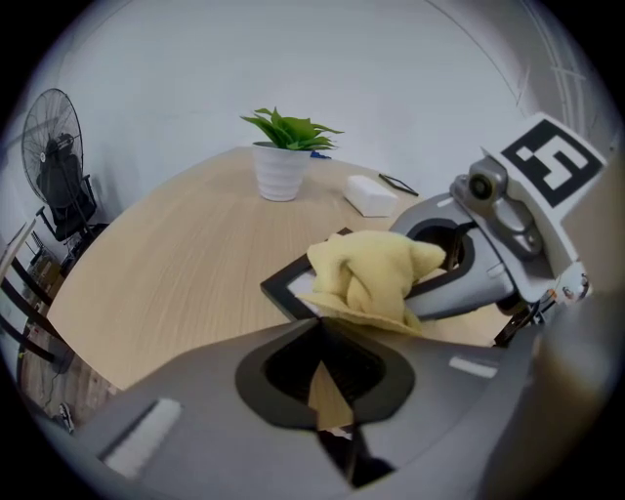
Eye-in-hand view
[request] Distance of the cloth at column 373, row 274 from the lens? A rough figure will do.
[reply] 0.06 meters
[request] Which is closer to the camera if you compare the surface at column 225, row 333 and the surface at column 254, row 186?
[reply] the surface at column 225, row 333
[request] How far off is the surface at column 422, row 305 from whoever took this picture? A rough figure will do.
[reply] 0.07 meters
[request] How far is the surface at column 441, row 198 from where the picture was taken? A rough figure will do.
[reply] 0.10 meters
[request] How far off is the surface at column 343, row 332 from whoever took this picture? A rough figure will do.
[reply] 0.08 meters
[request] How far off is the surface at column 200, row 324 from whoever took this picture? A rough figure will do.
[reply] 0.09 meters
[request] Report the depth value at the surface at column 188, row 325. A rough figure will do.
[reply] 0.09 meters
